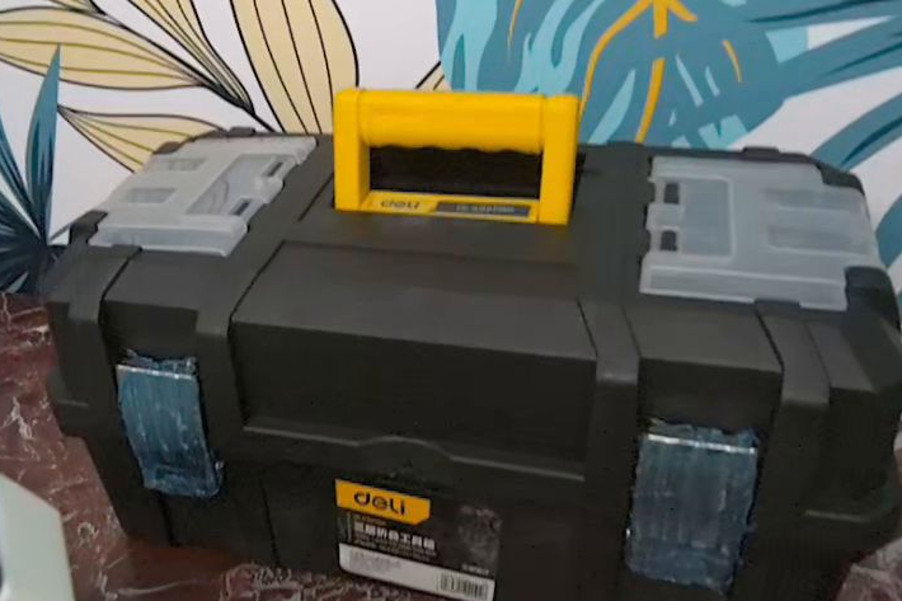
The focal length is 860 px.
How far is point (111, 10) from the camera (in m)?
0.606
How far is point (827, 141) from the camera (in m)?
0.510
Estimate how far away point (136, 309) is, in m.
0.421
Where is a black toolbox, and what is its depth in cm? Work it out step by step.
Location: (574, 419)
Edges: (60, 261), (895, 427)
Span in pixels = sqrt((895 - 60)**2 + (427 - 261)**2) = 851 px
True span ~ 38.7 cm
Depth = focal length * true span / span in pixels = 860 * 38.7 / 851 = 39.1 cm
